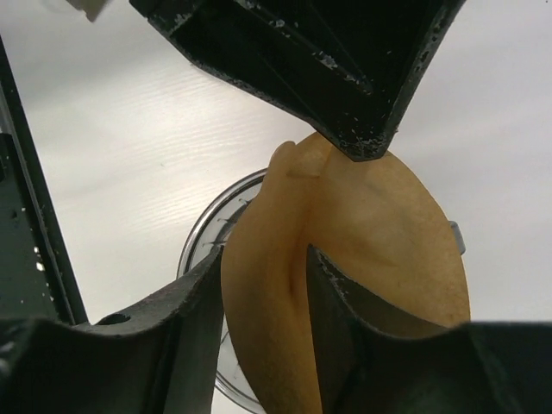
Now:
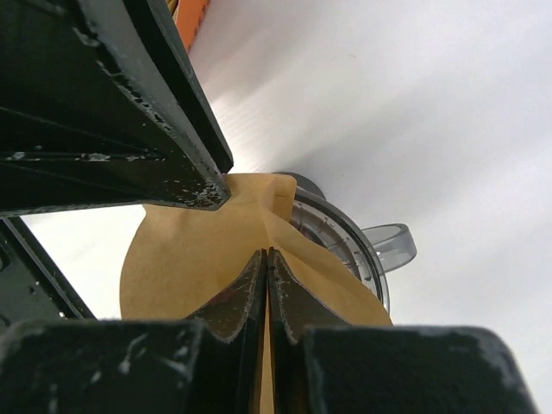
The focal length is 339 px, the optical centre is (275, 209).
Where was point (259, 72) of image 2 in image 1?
hidden
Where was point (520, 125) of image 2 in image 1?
[545, 199]
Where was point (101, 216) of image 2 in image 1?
[115, 161]
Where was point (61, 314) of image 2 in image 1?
[36, 249]
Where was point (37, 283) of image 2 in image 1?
[23, 209]
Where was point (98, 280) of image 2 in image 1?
[88, 226]
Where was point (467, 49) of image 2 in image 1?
[514, 114]
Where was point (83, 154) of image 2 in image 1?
moved
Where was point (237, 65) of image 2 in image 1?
hidden
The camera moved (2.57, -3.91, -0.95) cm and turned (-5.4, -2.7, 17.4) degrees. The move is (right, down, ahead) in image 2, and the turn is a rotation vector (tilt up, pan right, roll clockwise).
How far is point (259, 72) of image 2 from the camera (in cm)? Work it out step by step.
Same point in image 1: hidden, so can't triangulate
Depth by eye: about 32.2 cm
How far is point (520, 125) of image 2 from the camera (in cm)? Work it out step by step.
Same point in image 1: (545, 199)
Lens distortion: small
With the camera's turn undone = (545, 199) rotated by (5.4, 2.7, -17.4) degrees = (556, 78)
Parallax in y = 78 - 125 = -47 px
Pixels from centre = 78 - 209 = -131 px
Depth = (focal length * move down - pixels from centre * move ahead) / parallax = (339 * (-3.91) - (-131) * (-0.95)) / (-47) = (-1325.49 - 124.45) / (-47) = -1449.94 / (-47) = 30.8 cm
